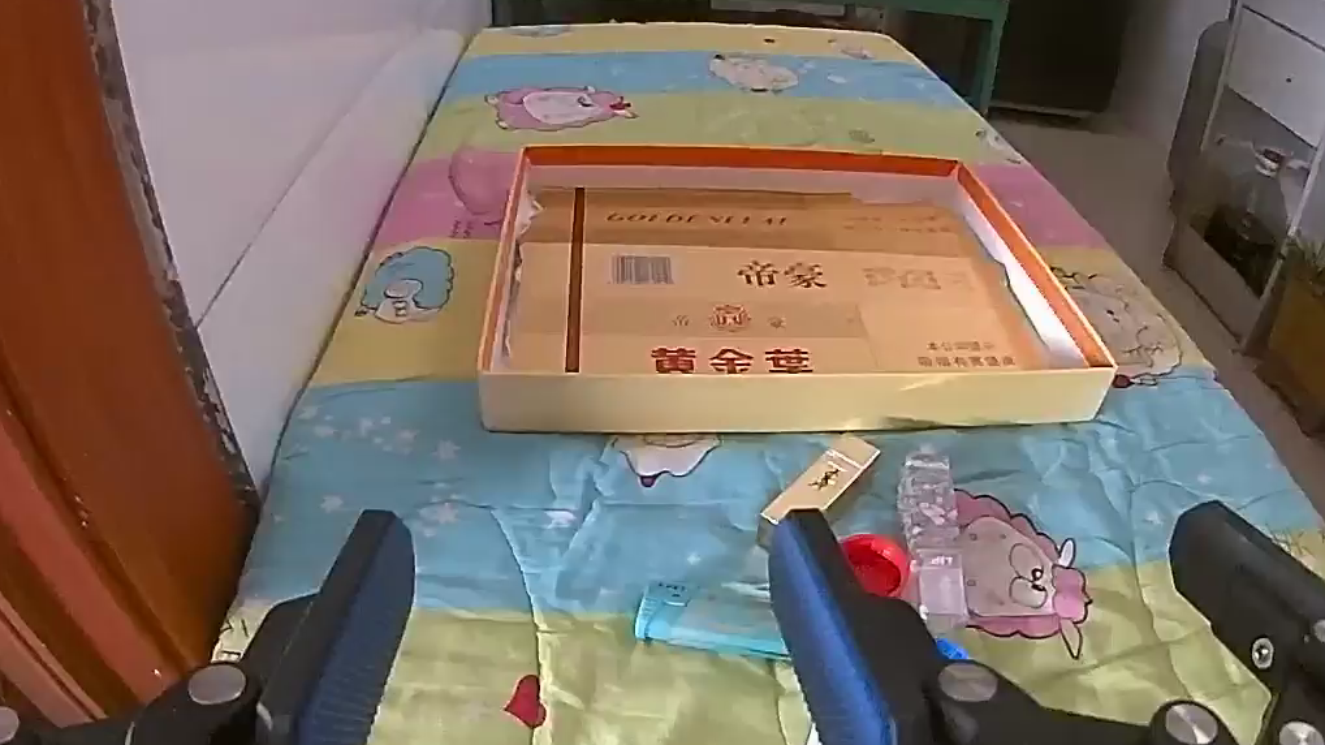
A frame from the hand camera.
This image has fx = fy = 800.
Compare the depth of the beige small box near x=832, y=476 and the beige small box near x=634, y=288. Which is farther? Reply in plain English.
Between the beige small box near x=832, y=476 and the beige small box near x=634, y=288, the greater distance from the camera belongs to the beige small box near x=634, y=288.
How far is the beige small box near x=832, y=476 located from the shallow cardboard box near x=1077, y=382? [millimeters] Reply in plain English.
The segment joining the beige small box near x=832, y=476 and the shallow cardboard box near x=1077, y=382 has a length of 139 millimetres.
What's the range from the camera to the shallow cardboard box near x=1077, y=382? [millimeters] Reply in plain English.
The shallow cardboard box near x=1077, y=382 is at a depth of 326 millimetres.
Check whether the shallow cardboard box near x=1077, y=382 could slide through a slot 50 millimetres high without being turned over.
Yep
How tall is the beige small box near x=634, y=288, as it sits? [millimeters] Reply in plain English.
The beige small box near x=634, y=288 stands 34 millimetres high.
